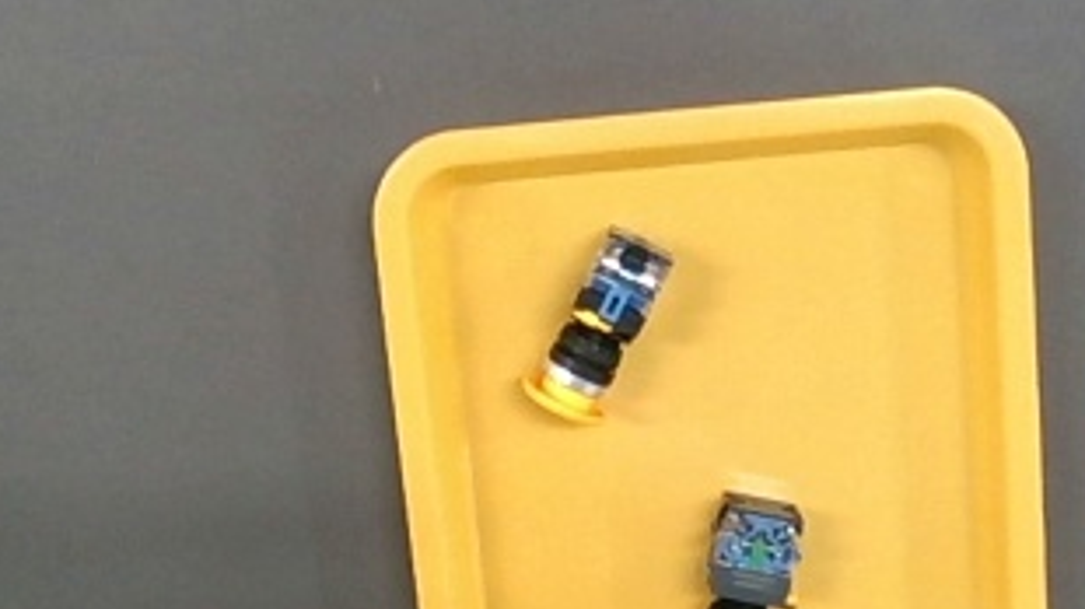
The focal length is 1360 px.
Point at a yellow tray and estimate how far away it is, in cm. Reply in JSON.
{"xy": [834, 355], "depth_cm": 58.5}
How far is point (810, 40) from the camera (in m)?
0.567
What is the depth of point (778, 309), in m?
0.584
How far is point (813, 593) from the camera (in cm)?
60.3
